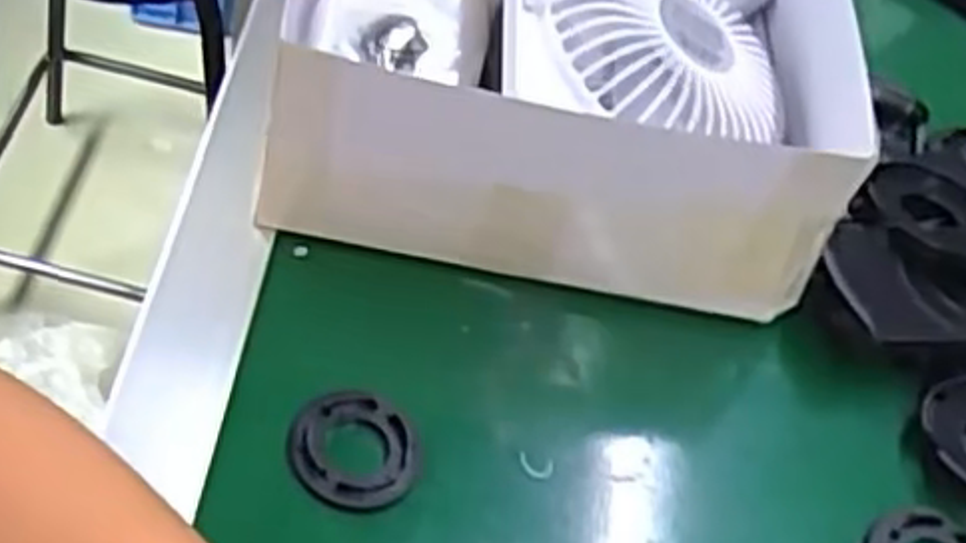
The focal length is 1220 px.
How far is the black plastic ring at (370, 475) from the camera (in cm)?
41.1
